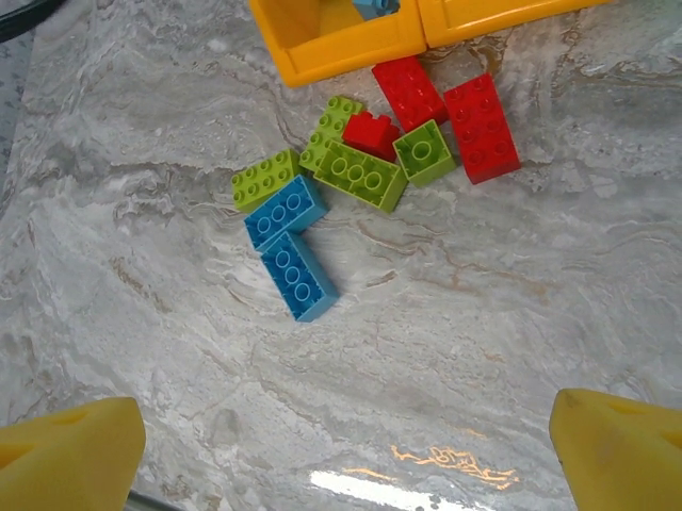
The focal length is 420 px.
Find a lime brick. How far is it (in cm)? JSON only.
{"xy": [333, 122], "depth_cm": 33.3}
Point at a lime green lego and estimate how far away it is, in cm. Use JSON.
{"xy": [424, 157], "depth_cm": 28.7}
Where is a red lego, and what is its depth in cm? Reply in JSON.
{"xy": [488, 154], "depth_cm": 25.7}
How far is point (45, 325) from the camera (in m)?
0.505
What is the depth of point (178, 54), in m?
0.471
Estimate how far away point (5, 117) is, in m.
0.670
